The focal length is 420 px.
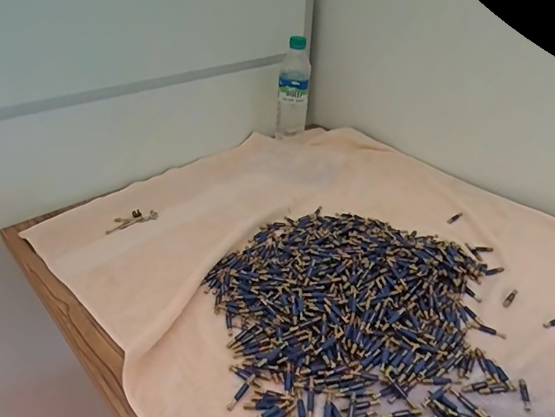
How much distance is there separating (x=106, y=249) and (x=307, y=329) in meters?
0.312

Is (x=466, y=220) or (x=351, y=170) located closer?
(x=466, y=220)

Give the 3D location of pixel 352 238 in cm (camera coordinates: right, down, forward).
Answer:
(10.8, 4.4, 61.3)

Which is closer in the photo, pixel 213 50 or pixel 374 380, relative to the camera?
pixel 374 380

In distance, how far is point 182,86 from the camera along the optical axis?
2.416 feet

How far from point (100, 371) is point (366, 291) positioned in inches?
12.33

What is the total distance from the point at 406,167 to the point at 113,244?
0.549 metres

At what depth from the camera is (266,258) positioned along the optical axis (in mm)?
598

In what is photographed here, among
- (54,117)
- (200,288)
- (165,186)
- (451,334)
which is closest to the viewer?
(451,334)

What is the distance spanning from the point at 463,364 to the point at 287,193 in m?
0.388

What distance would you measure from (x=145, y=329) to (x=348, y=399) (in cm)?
22.7

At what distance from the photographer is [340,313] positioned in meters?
0.502

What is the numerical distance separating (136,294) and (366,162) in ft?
1.641

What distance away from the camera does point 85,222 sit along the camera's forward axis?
65.7cm

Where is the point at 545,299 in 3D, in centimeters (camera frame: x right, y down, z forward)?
(34.5, 11.7, 54.8)

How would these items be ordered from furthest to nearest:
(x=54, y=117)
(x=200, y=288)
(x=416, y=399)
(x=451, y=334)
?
(x=54, y=117) > (x=200, y=288) > (x=451, y=334) > (x=416, y=399)

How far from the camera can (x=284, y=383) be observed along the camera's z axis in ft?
1.416

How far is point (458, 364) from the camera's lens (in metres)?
0.456

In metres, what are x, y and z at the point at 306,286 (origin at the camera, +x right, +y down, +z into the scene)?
(0.036, 0.097, 0.527)

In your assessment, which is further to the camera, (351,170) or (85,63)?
(351,170)

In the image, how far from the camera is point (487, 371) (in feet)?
1.482

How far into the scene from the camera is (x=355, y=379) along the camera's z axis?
437 mm

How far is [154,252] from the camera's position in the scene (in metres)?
0.601
